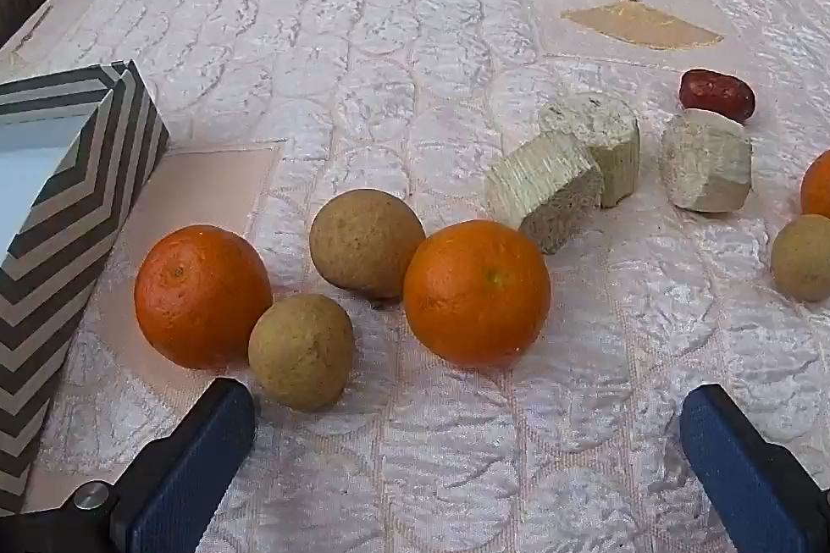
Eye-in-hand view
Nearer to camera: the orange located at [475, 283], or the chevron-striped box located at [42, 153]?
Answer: The orange.
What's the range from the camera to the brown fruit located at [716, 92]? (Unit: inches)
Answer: ~6.5 inches.
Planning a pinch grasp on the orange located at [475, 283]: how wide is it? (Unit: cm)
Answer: ~3.0 centimeters.
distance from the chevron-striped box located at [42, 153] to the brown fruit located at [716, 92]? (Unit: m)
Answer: ~0.272 meters.
